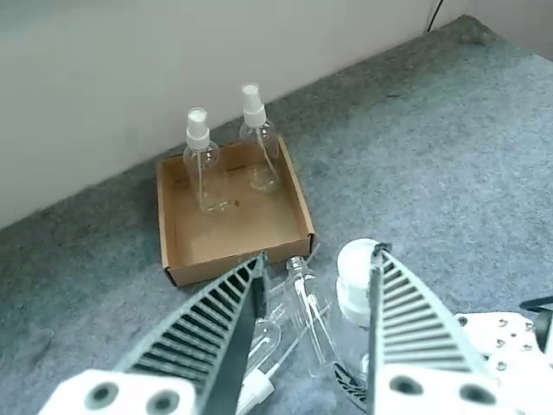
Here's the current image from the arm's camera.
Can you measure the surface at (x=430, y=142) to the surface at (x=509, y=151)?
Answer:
about 3.2 inches
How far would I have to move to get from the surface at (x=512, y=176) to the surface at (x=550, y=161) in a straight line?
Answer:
about 1.9 inches
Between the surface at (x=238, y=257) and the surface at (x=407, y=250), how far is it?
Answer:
about 6.4 inches
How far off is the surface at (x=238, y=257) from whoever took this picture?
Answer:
about 14.5 inches
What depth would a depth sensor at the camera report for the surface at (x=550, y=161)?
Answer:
about 16.3 inches
